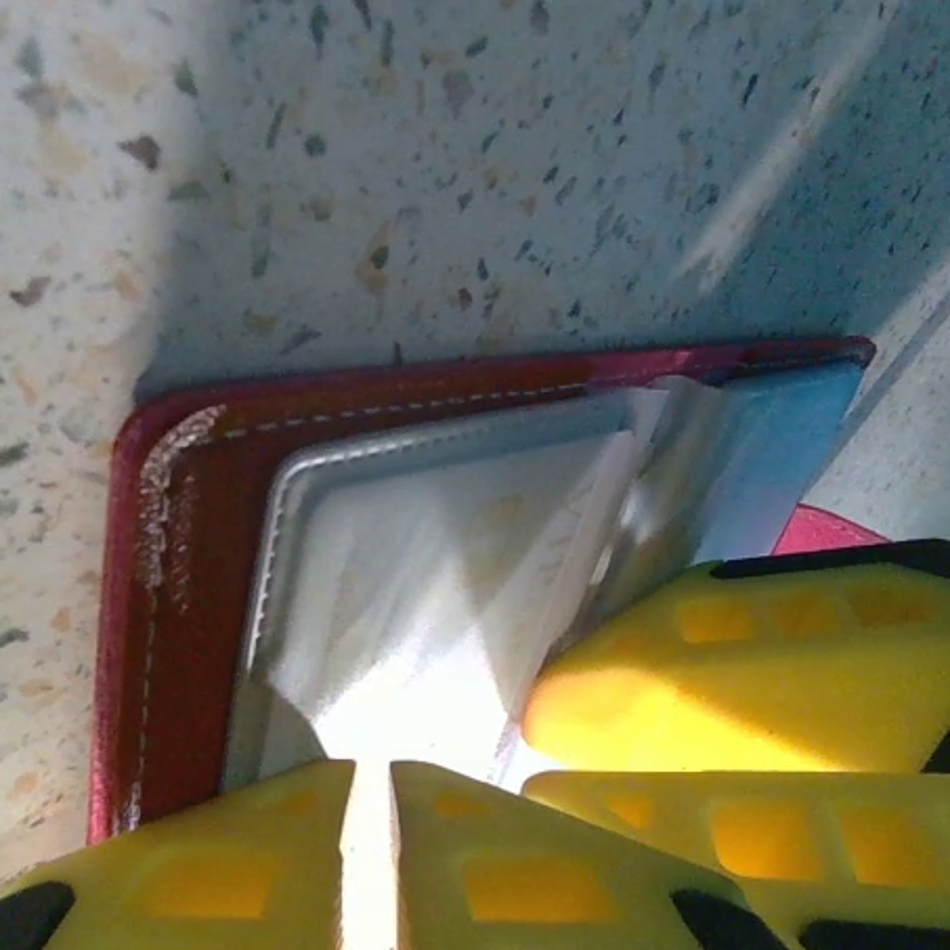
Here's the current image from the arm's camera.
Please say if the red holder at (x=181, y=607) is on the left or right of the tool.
Left.
